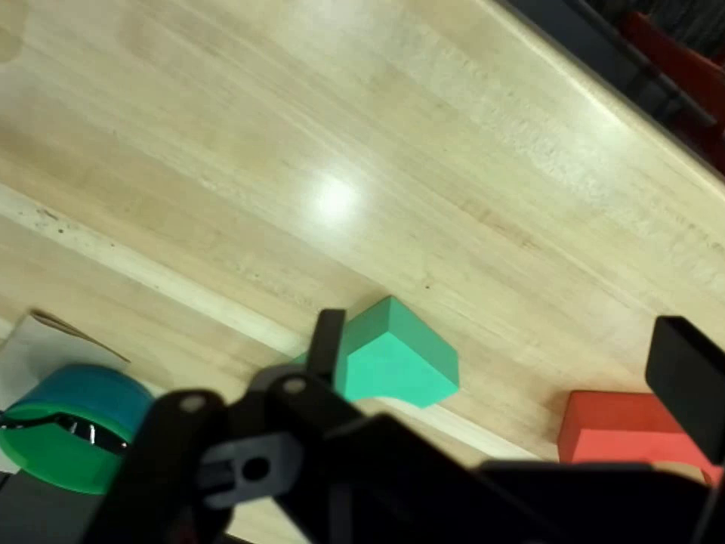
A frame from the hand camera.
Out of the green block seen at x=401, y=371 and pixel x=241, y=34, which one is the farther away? the green block seen at x=401, y=371
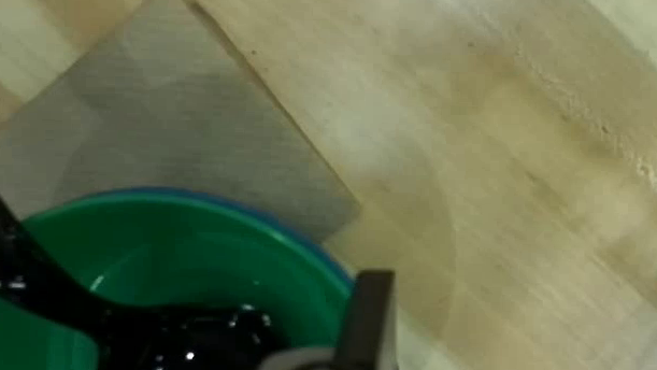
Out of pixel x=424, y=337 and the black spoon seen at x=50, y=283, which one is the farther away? pixel x=424, y=337
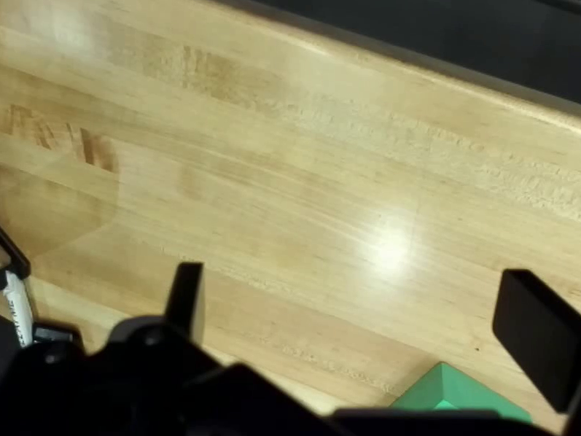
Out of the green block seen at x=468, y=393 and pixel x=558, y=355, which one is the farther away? the green block seen at x=468, y=393
